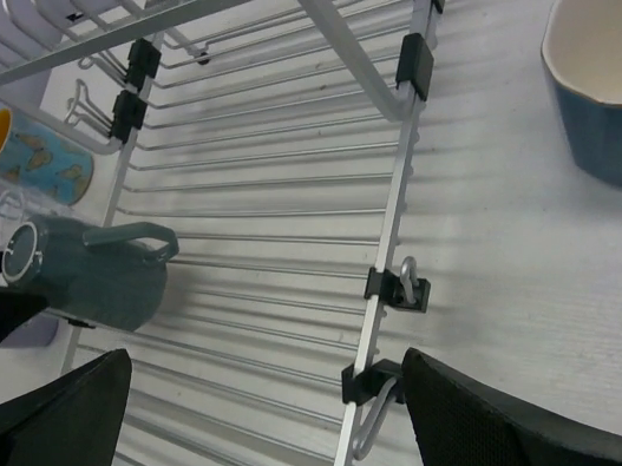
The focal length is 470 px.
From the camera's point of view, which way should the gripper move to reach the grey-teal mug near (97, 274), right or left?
left
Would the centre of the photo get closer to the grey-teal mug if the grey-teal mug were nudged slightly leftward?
no
